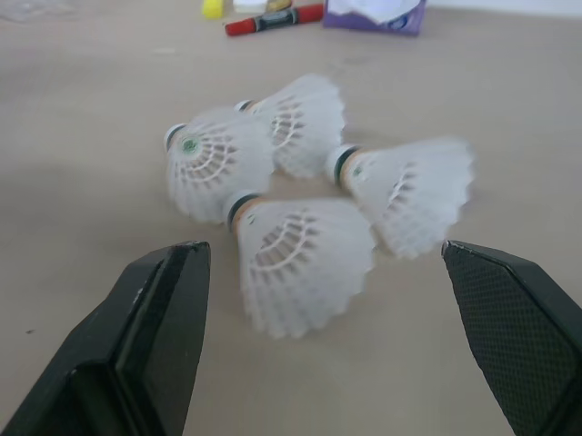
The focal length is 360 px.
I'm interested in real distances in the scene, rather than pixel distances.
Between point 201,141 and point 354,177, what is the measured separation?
0.087m

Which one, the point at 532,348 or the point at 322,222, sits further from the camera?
the point at 322,222

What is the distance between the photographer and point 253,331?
0.143 meters

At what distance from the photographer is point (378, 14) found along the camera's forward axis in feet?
1.391

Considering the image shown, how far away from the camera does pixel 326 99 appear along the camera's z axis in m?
0.219

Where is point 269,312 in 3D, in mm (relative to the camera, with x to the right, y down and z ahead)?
(-9, 38, 144)

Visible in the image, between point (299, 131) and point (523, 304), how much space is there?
0.169 meters

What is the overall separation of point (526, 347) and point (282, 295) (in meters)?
0.091

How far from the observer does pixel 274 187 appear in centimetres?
21.9

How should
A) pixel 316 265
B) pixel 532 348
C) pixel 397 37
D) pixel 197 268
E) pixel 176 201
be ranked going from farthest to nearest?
pixel 397 37 → pixel 176 201 → pixel 316 265 → pixel 197 268 → pixel 532 348

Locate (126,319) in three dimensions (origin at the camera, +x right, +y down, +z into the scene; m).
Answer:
(-0.028, 0.017, 0.060)

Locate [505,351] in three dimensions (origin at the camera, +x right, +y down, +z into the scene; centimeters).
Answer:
(4.4, 2.8, 7.4)

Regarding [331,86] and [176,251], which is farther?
[331,86]

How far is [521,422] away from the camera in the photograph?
6.9 cm

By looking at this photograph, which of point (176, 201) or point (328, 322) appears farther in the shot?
point (176, 201)

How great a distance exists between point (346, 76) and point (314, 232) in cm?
22.7

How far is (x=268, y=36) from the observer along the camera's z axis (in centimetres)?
42.0

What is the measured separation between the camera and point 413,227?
17.4 cm

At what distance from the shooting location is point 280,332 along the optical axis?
142 mm

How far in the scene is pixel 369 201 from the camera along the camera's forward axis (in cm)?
18.5

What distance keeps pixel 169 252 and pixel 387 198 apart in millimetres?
125

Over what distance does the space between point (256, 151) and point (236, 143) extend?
0.039 feet

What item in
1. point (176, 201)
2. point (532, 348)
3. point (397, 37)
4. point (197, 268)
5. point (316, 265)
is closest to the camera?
point (532, 348)
